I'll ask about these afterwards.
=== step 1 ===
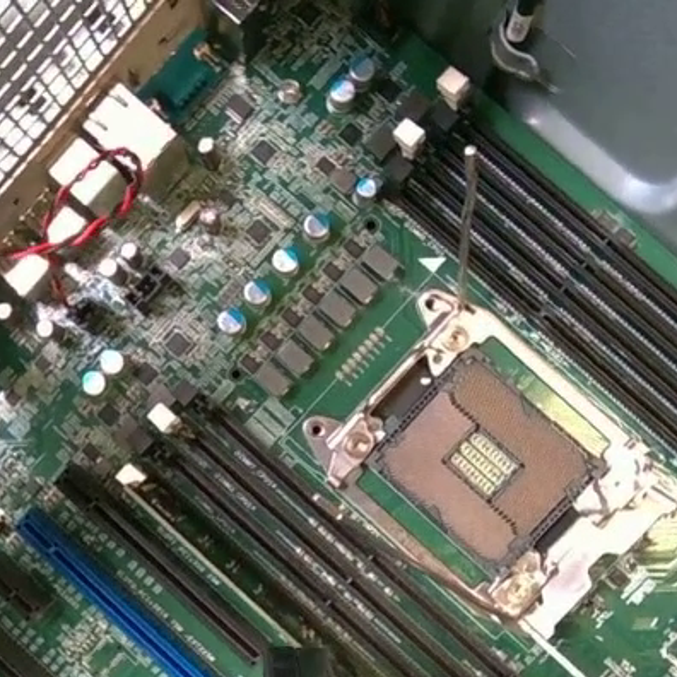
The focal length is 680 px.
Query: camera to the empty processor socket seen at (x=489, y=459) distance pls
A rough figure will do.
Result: Around 9 inches.
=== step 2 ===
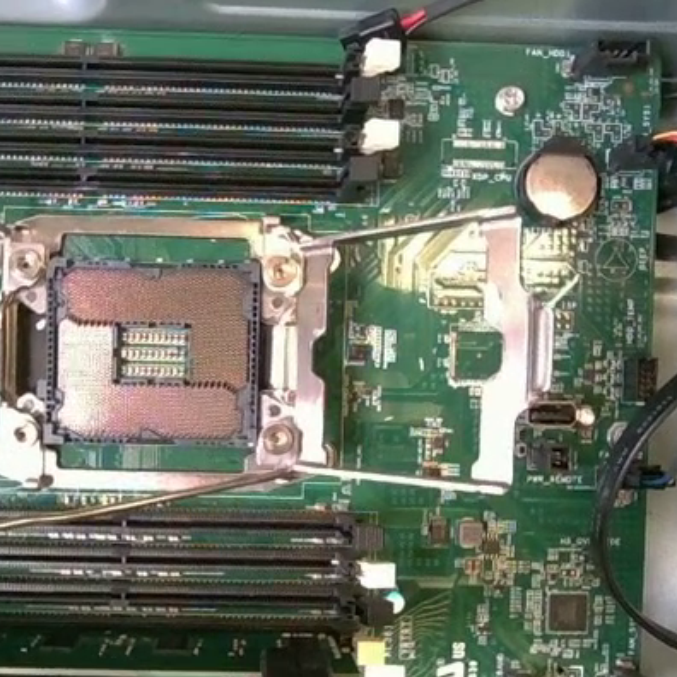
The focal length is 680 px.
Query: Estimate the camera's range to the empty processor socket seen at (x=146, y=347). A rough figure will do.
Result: Around 7 inches.
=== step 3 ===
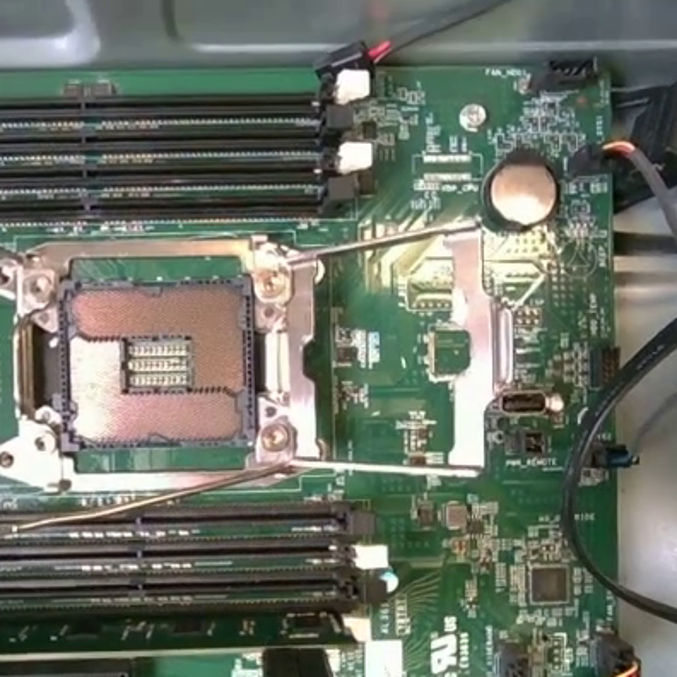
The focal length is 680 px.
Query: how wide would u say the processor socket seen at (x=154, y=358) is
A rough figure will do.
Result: Around 2 inches.
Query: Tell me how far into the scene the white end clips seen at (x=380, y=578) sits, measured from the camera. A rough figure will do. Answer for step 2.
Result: Around 7 inches.
